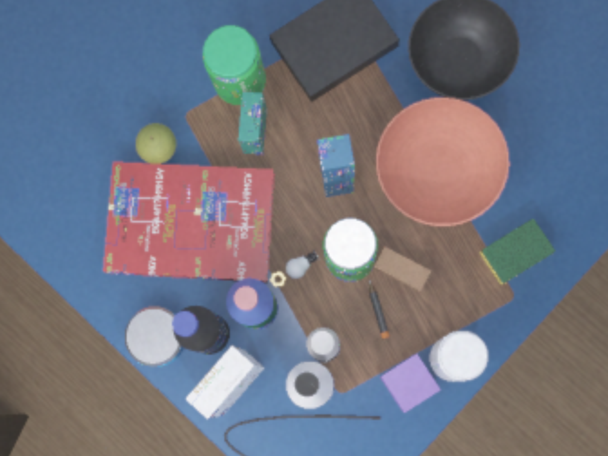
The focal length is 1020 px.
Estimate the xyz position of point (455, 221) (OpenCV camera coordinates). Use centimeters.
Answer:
(21.0, -0.9, 143.8)

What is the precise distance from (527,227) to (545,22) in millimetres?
311

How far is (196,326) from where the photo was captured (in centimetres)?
124.7

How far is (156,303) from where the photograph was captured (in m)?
1.483

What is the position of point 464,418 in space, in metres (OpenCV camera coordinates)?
(0.355, 0.425, 2.292)

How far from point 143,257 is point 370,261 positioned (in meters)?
0.338

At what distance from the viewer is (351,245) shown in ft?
4.382

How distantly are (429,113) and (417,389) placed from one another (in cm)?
39.4

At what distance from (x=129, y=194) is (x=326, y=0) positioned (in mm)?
405

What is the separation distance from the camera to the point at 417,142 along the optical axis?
1496 millimetres

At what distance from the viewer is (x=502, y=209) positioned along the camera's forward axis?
1.483m

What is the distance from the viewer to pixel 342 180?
139.2cm

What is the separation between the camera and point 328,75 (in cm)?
149.1

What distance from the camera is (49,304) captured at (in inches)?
93.37

